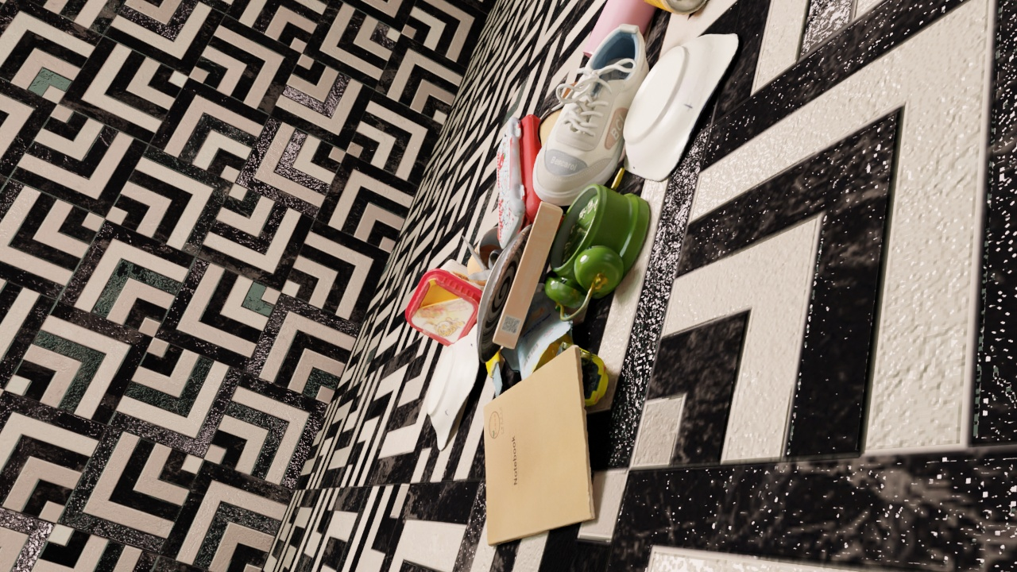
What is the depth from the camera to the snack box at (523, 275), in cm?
79.7
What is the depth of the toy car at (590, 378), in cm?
67.9
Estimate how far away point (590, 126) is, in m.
0.800
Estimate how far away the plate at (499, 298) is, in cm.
87.8
